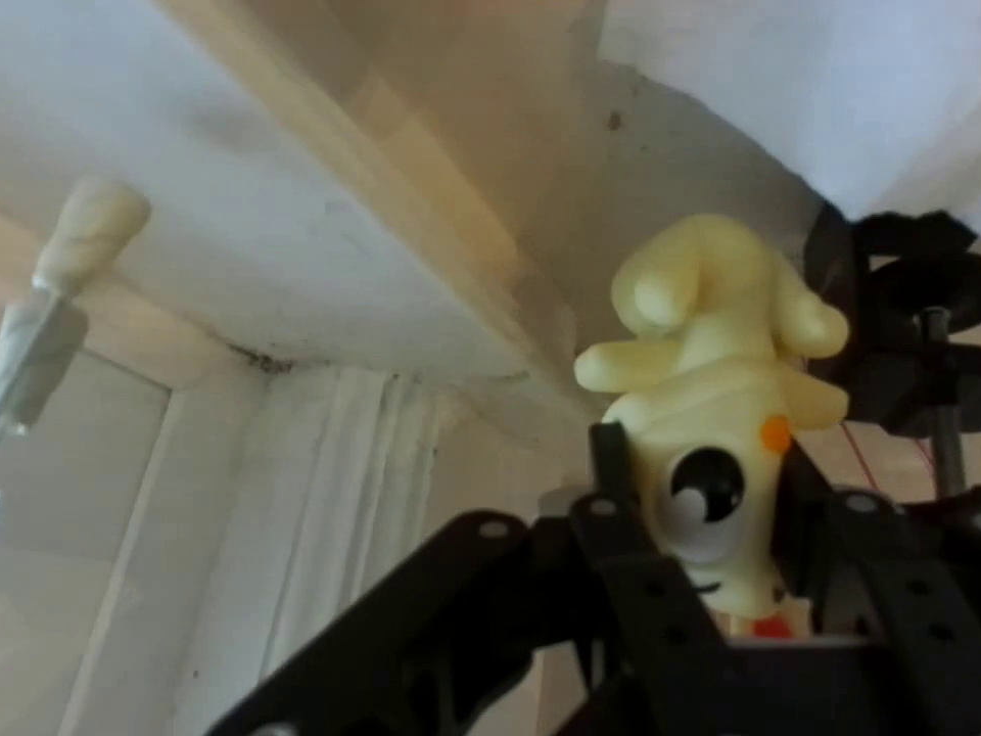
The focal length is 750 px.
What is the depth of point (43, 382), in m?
0.127
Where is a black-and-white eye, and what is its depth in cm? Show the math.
Pixel: (700, 499)
Endpoints: (698, 562), (704, 448)
Size in the image = sqrt((704 - 698)^2 + (562 - 448)^2) = 114 px
Actual size: about 2.3 cm
Depth = focal length * actual size / size in the image = 750 * 2.3 / 114 = 15.1 cm
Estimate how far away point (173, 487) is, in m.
0.204
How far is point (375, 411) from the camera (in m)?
0.221
